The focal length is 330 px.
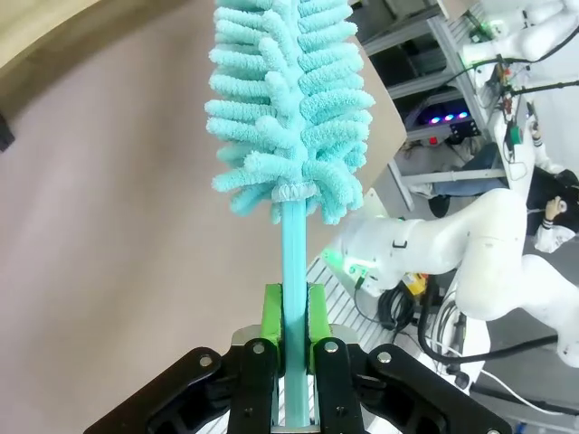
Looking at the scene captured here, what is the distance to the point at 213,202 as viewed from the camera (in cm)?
42.7

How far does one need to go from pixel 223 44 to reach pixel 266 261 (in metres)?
0.38

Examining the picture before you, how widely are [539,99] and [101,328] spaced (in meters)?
3.17

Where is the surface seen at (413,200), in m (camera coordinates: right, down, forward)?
(0.844, -0.153, 2.159)

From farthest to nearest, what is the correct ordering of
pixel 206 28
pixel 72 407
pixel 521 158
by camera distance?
pixel 521 158
pixel 206 28
pixel 72 407

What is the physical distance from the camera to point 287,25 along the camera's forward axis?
0.11 metres

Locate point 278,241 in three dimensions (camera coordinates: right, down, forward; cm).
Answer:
(-1.9, 2.9, 48.7)

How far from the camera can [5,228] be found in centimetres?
27.0

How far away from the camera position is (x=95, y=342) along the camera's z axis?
334 mm

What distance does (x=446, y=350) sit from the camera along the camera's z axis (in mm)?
894

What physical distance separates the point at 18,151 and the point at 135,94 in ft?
0.53

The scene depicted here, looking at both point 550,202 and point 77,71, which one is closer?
point 77,71

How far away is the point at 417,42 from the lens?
6.090 feet

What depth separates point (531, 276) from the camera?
1.621ft

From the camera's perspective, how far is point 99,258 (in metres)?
0.34

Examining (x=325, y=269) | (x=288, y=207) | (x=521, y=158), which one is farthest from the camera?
(x=521, y=158)

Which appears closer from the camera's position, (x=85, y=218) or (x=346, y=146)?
(x=346, y=146)

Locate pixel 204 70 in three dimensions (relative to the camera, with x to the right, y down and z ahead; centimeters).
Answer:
(-11.9, -20.9, 41.1)

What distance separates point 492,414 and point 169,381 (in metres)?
0.10

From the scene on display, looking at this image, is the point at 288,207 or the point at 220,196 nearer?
the point at 288,207

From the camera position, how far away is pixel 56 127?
11.93 inches

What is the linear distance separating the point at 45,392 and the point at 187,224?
29.7cm

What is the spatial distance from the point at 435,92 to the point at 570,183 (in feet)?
3.81
